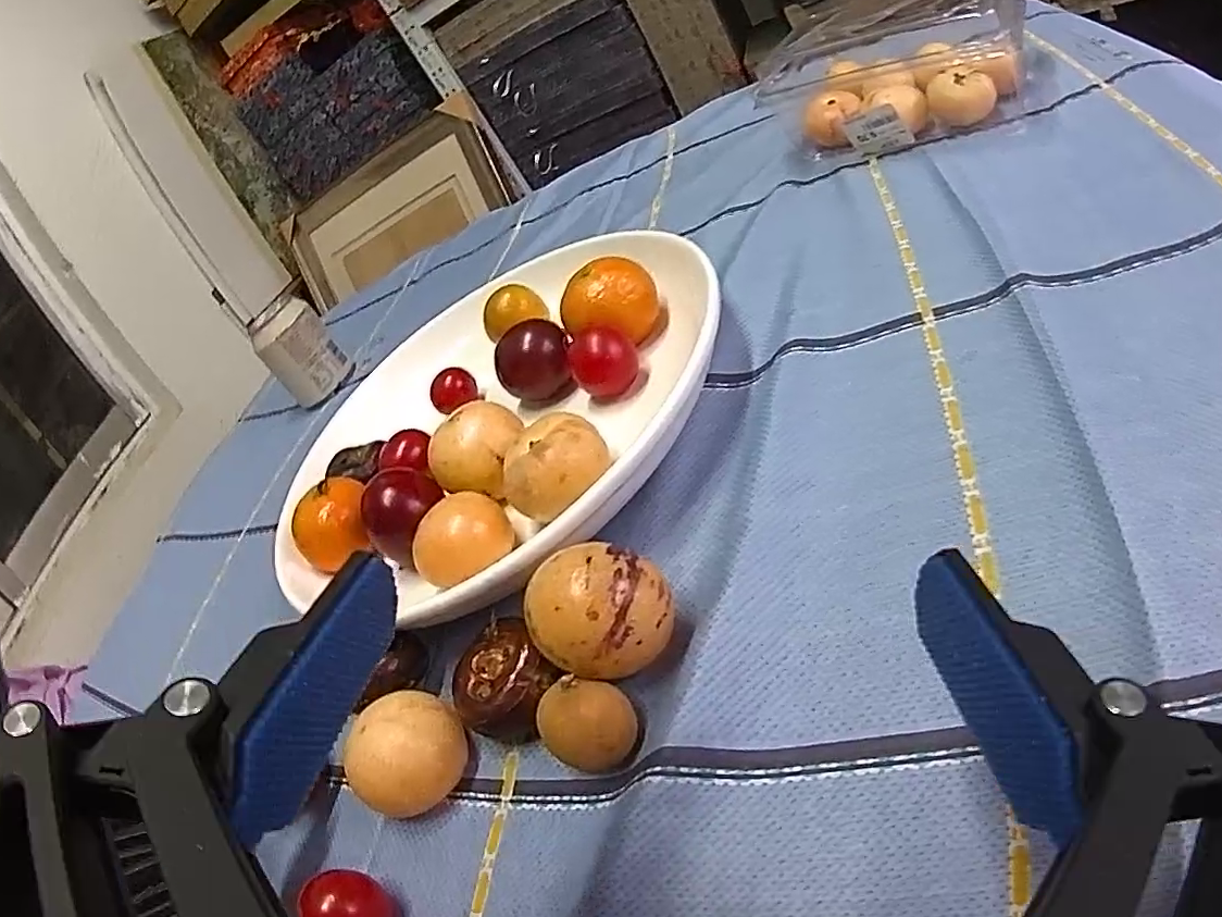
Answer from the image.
If I tell you to grab whichever is farther right in the image, which do you take, the pale round fruit located at (x=407, y=752) or the red tomato located at (x=600, y=359)?
[1] the pale round fruit
[2] the red tomato
Answer: 2
Dragging a cursor across the photo from the right edge to the left edge, which would it pass first, the pale round fruit located at (x=407, y=752) or the red tomato located at (x=600, y=359)?
[1] the red tomato
[2] the pale round fruit
Answer: 1
If the photo were flipped horizontally, which side would the plate located at (x=383, y=412) be on, right or left?
[1] right
[2] left
Answer: 1
Scrolling through this picture from its upper end, which of the red tomato located at (x=600, y=359) or the pale round fruit located at (x=407, y=752) do you come across first?
[1] the pale round fruit
[2] the red tomato
Answer: 2
If a hand at the photo's centre reaches for the plate located at (x=383, y=412), does it go right or left?
[1] right
[2] left
Answer: 2
